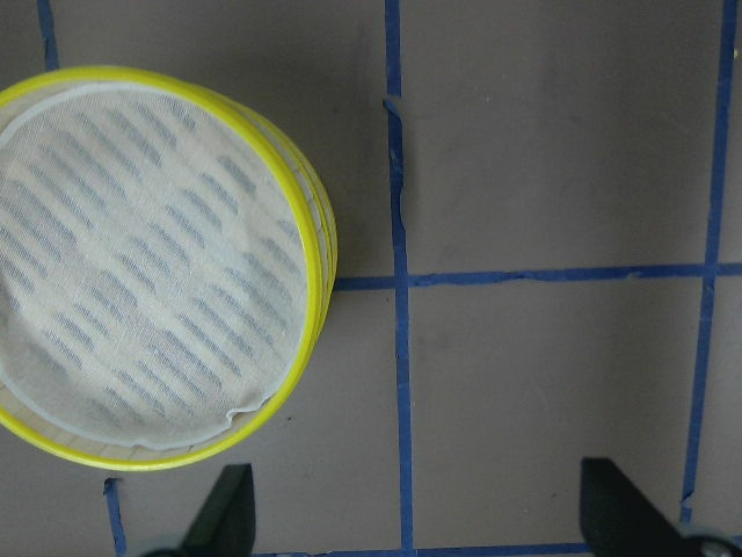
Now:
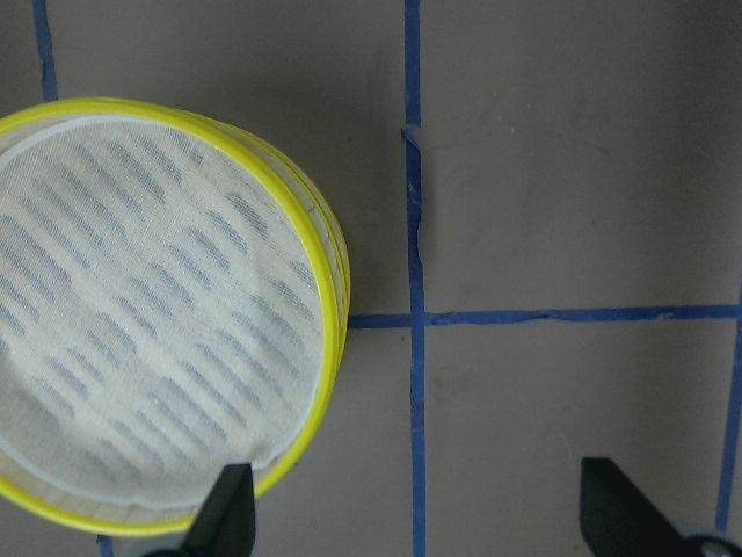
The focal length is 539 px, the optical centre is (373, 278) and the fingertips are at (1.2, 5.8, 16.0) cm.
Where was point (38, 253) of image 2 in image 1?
[45, 215]
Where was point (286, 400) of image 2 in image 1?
[276, 350]
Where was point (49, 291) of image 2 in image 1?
[56, 250]
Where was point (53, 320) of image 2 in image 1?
[60, 277]
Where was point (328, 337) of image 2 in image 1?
[311, 290]
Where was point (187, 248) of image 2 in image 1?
[182, 209]
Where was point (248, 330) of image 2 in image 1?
[240, 284]
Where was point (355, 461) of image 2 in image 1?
[344, 415]
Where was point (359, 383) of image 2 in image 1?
[347, 341]
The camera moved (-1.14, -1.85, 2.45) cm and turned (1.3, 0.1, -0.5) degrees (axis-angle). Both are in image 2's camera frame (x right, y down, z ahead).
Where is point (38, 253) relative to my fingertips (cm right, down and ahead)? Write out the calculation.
In image 1: (45, 215)
Lens distortion: small
With the camera's turn undone = (45, 215) rotated by (-1.3, -0.1, 0.5) degrees = (45, 224)
Parallax in y = 224 - 253 = -29 px
Pixels from centre = 224 - 278 = -54 px
Depth = (focal length * move down - pixels from centre * move ahead) / parallax = (539 * (-1.85) - (-54) * 2.45) / (-29) = (-997.15 - (-132.3)) / (-29) = -864.85 / (-29) = 29.8 cm
Right of the camera = (x - centre x) * depth / focal length = (38 - 373) * 29.8 / 539 = -18.5 cm
Down from the camera = (y - centre y) * depth / focal length = (253 - 278) * 29.8 / 539 = -1.4 cm
Offset = (right, down, depth) - fingertips = (-18.5, -1.4, 29.8) - (1.2, 5.8, 16.0) = (-19.7, -7.2, 13.8) cm
Between the fingers? no
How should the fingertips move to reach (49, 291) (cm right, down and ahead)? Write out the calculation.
In image 1: (56, 250)
Lens distortion: small
With the camera's turn undone = (56, 250) rotated by (-1.3, -0.1, 0.5) degrees = (55, 259)
Parallax in y = 259 - 291 = -32 px
Pixels from centre = 259 - 278 = -19 px
Depth = (focal length * move down - pixels from centre * move ahead) / parallax = (539 * (-1.85) - (-19) * 2.45) / (-32) = (-997.15 - (-46.55)) / (-32) = -950.6 / (-32) = 29.7 cm
Right of the camera = (x - centre x) * depth / focal length = (49 - 373) * 29.7 / 539 = -17.9 cm
Down from the camera = (y - centre y) * depth / focal length = (291 - 278) * 29.7 / 539 = 0.7 cm
Offset = (right, down, depth) - fingertips = (-17.9, 0.7, 29.7) - (1.2, 5.8, 16.0) = (-19.1, -5.1, 13.7) cm
Between the fingers? no
